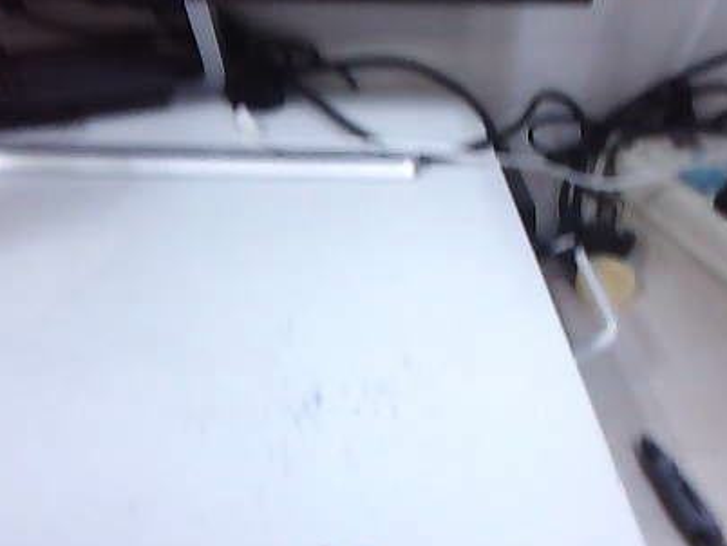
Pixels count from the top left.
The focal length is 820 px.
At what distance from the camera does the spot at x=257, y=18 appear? 0.562 m
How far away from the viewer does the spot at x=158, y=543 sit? 0.236 m
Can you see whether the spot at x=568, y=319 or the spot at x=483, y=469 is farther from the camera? the spot at x=568, y=319
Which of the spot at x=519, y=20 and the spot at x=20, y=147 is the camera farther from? the spot at x=519, y=20
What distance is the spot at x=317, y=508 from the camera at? 0.245 m
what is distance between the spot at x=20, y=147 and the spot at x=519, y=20 0.330 m
